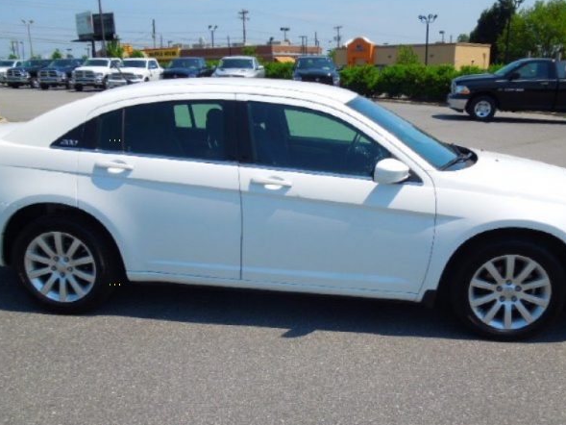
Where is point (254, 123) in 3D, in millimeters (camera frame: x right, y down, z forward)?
(-195, -605, 4128)

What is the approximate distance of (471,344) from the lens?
390 cm

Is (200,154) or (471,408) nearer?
(471,408)

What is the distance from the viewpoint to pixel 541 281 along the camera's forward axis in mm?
3852

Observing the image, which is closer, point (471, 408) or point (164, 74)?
point (471, 408)

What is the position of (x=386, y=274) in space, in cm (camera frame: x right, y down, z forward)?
(69, 41, 394)

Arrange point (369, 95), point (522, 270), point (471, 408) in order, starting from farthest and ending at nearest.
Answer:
point (369, 95) > point (522, 270) > point (471, 408)

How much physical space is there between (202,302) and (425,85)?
25.5 meters

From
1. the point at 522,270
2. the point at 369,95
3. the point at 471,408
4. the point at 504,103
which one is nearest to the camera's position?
the point at 471,408

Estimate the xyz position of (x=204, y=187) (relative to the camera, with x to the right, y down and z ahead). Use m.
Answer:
(-0.52, -0.16, 4.02)

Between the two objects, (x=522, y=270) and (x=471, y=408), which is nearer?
(x=471, y=408)

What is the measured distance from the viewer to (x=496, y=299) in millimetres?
3921

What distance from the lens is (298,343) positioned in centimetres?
390

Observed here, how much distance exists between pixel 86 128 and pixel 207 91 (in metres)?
0.89

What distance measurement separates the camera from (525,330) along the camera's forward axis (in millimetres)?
3911

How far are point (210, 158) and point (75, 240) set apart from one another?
1.13m

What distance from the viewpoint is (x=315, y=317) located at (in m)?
4.31

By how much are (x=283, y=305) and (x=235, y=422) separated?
1568 mm

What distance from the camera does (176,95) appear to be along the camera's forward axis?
429cm

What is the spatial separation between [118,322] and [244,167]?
141cm

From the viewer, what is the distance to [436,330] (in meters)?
4.11

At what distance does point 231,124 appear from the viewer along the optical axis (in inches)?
163

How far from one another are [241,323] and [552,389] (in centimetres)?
203
